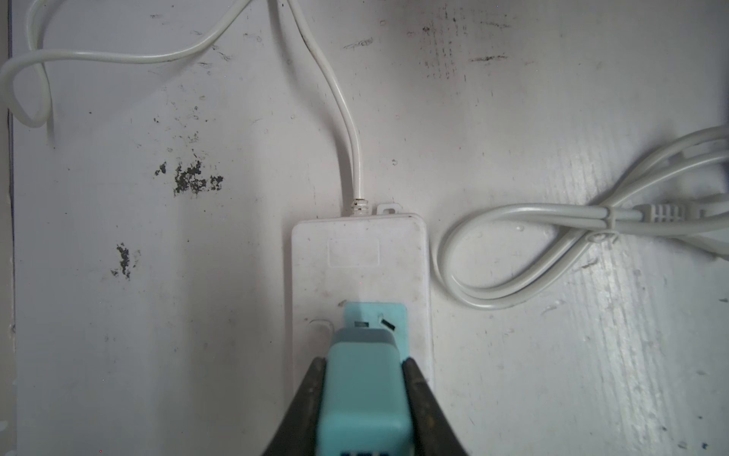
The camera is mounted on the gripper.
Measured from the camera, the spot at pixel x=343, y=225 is 14.3 centimeters away.
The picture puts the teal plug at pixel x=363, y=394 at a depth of 7.1 centimeters.
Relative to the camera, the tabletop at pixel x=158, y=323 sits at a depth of 20.6 centimeters.
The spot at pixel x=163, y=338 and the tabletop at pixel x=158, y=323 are 1.2 centimeters apart.
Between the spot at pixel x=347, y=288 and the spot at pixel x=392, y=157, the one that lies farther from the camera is the spot at pixel x=392, y=157.
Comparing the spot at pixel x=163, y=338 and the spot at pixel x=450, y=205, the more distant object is the spot at pixel x=163, y=338.
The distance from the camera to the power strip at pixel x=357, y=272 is 14.0 centimeters.
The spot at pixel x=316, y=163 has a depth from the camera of 18.2 centimeters.
